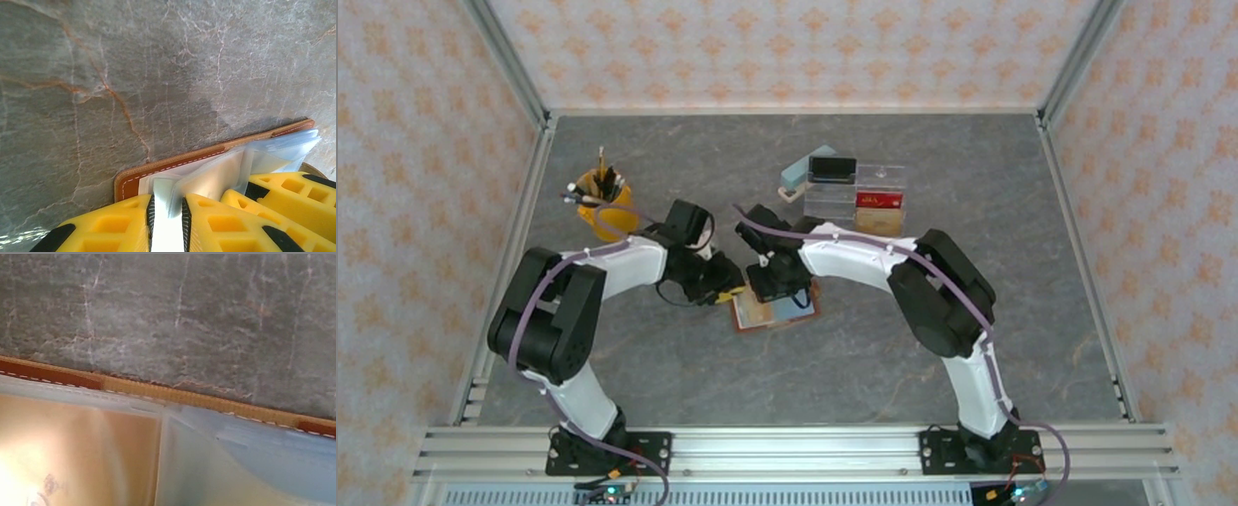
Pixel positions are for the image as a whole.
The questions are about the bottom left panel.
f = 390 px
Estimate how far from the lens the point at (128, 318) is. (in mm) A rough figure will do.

around 87 mm

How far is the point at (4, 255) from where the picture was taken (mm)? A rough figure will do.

around 88 mm

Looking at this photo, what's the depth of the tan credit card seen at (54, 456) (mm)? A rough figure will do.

around 93 mm

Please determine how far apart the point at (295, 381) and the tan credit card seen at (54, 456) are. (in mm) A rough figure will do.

around 59 mm

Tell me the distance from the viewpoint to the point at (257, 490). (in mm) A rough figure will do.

around 88 mm

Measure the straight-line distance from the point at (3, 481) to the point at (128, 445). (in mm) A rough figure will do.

around 34 mm

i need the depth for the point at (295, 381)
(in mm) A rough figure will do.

around 85 mm

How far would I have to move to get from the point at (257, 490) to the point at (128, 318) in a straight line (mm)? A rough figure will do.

around 48 mm

